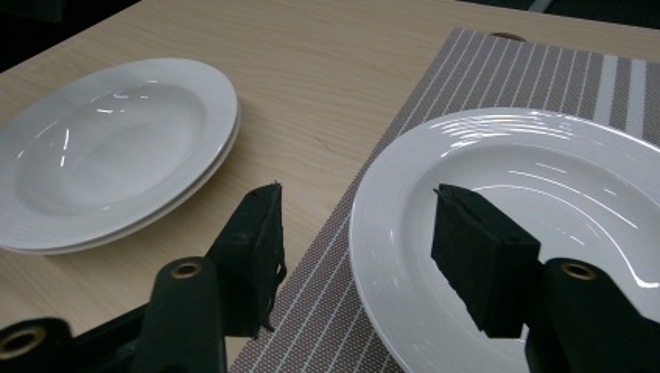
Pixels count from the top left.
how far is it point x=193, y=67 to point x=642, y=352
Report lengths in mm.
350
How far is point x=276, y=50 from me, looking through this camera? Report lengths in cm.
40.6
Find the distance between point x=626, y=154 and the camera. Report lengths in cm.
21.9
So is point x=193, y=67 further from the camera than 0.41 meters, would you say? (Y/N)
N
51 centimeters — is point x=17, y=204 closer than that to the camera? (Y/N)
Y
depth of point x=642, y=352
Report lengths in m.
0.049
